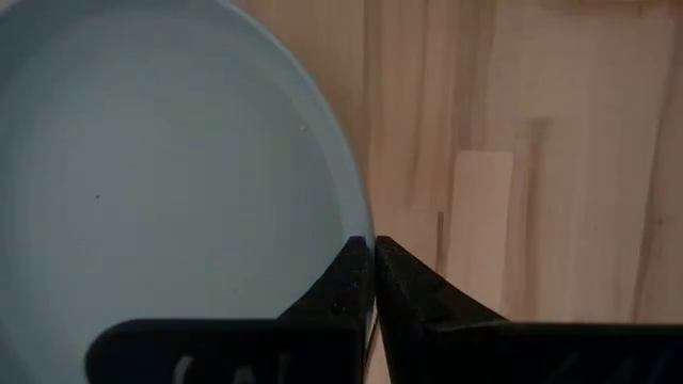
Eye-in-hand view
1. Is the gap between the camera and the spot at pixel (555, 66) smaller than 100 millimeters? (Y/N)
N
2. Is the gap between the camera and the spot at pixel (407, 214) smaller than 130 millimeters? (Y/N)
N
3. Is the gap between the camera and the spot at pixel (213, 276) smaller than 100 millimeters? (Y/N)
N
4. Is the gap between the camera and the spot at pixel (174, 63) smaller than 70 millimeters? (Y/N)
N
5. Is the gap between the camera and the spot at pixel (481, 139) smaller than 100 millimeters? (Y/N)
N
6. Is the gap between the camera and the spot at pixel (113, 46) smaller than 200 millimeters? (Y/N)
Y
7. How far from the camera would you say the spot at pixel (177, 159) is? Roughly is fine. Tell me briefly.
Depth: 138 millimeters.
